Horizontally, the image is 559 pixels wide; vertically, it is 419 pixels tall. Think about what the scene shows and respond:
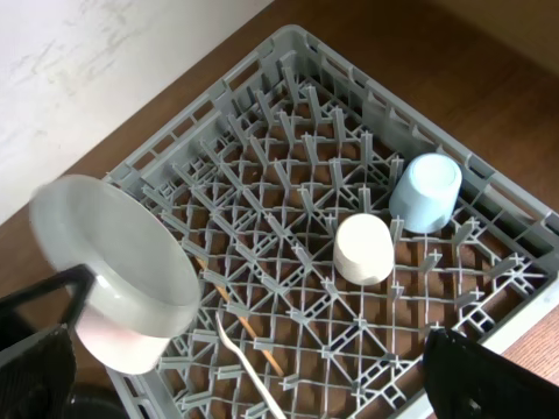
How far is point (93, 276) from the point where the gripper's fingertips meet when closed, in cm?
21.1

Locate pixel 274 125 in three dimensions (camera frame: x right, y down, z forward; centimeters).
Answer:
(-1.0, -13.7, 61.4)

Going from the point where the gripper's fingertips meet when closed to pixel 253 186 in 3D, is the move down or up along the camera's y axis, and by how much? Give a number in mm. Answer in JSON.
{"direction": "up", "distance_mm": 69}

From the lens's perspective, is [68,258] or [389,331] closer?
[68,258]

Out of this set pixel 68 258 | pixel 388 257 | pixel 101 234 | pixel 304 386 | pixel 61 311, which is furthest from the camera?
pixel 61 311

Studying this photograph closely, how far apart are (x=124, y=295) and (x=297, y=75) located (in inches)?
18.92

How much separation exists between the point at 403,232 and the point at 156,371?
386 millimetres

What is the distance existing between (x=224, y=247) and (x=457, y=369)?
49.6cm

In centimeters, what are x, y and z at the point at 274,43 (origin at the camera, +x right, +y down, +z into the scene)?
(-0.9, -25.2, 57.2)

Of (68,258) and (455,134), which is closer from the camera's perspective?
(68,258)

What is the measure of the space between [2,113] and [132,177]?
8.92 inches

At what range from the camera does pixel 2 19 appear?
468mm

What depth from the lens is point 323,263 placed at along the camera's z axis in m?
0.518

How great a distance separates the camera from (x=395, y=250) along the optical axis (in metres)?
0.514

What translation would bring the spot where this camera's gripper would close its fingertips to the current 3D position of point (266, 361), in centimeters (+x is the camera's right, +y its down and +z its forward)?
(-1.0, 16.5, 40.2)

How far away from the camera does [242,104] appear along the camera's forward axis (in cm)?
61.4

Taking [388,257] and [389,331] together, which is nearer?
[388,257]

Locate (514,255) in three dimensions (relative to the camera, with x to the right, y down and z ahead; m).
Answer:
(0.279, 0.055, 0.472)

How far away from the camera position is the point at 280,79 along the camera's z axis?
634mm

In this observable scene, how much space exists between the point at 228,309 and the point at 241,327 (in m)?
0.031

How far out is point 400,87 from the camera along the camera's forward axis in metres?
0.603

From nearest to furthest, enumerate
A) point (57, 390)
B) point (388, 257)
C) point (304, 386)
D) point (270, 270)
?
point (57, 390) → point (388, 257) → point (304, 386) → point (270, 270)

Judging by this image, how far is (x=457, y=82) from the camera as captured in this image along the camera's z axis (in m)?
0.586

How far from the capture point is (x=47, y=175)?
676 mm

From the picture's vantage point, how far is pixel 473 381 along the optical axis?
7.9cm

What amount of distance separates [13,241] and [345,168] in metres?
0.615

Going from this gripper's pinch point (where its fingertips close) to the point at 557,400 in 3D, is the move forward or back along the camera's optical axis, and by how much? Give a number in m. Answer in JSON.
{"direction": "back", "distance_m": 0.031}
